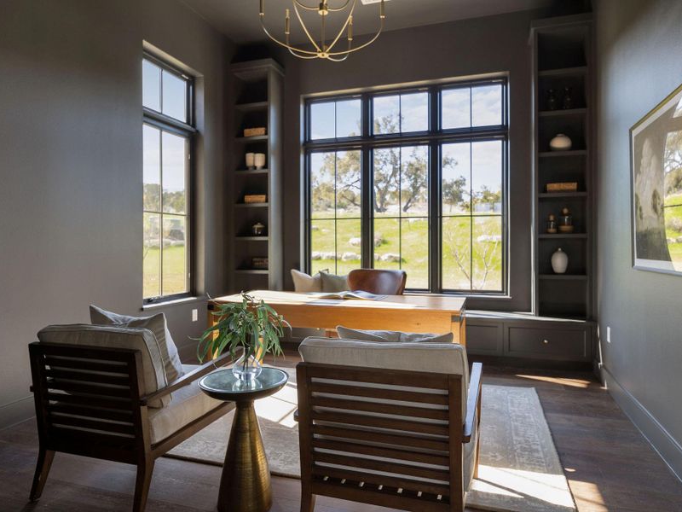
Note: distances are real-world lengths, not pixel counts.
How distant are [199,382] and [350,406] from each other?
2.33 feet

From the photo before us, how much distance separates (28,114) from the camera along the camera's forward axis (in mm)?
2900

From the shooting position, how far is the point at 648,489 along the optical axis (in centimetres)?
206

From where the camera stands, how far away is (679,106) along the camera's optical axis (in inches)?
84.8

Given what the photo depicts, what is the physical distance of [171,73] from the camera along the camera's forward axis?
4.37 m

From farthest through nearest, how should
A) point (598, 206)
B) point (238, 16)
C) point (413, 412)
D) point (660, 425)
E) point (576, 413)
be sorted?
point (238, 16) > point (598, 206) > point (576, 413) > point (660, 425) > point (413, 412)

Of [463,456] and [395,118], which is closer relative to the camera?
[463,456]

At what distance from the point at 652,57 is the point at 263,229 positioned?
3760 mm

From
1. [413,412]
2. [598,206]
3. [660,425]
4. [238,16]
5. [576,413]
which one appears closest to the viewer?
[413,412]

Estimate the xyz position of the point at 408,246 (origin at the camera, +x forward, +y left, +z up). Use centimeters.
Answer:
(482, -72, 10)

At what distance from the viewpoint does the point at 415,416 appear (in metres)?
1.48

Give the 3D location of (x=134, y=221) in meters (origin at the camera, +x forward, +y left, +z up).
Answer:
(3.76, 1.70, 0.28)

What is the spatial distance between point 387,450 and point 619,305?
2485mm

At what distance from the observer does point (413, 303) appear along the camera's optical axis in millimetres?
3210

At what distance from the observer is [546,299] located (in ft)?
14.1

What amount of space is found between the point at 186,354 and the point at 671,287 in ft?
12.7

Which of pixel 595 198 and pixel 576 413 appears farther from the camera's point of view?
pixel 595 198

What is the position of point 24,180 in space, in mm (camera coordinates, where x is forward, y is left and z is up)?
(2870, 1984, 473)

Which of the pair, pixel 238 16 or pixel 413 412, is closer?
pixel 413 412

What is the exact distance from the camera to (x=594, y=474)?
86.5 inches

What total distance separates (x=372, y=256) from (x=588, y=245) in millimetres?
2085

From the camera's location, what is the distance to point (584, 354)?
3.87 meters

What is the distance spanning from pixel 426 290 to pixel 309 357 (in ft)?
10.8
